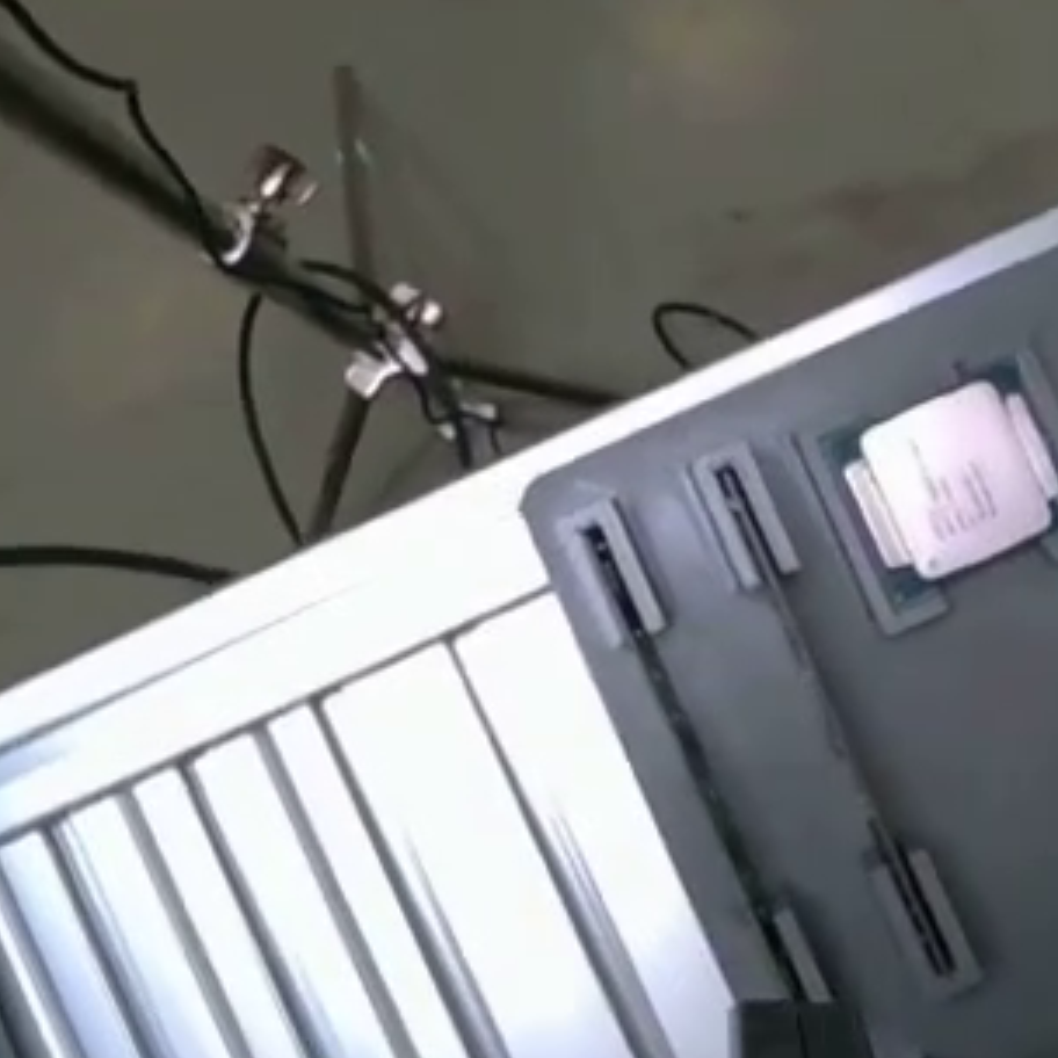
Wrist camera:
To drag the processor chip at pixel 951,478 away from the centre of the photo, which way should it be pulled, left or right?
right
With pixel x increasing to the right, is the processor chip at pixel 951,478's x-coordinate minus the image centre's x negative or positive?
positive
